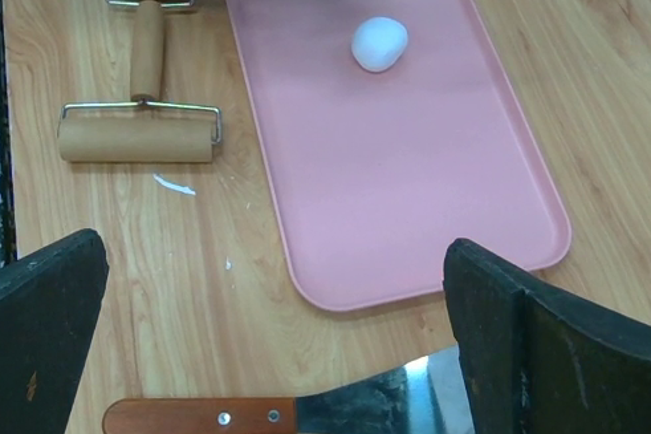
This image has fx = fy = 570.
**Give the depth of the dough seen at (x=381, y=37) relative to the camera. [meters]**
0.452 m.

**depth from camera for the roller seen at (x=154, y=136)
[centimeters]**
41.3 cm.

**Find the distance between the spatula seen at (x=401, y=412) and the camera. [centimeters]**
36.9 cm.

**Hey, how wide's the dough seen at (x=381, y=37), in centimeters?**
4.5 cm.

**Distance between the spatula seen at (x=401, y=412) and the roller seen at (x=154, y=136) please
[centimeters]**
25.4 cm.

